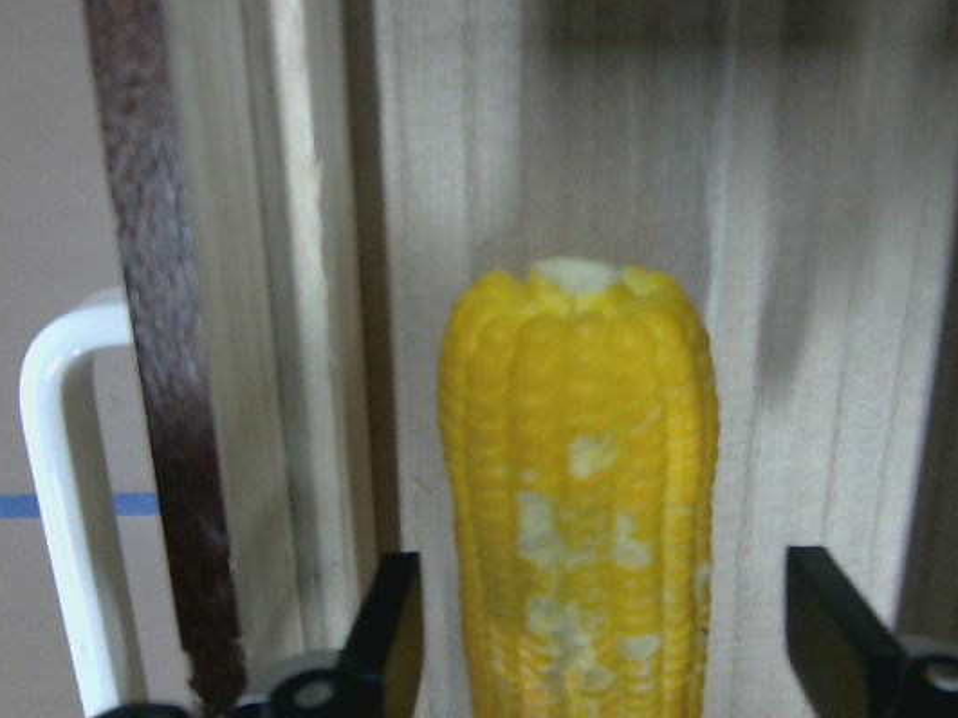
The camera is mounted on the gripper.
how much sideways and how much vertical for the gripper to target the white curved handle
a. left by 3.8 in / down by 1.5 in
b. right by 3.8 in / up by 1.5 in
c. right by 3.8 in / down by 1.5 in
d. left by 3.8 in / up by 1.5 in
d. left by 3.8 in / up by 1.5 in
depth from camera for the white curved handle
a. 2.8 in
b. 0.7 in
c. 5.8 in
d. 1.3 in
c. 5.8 in
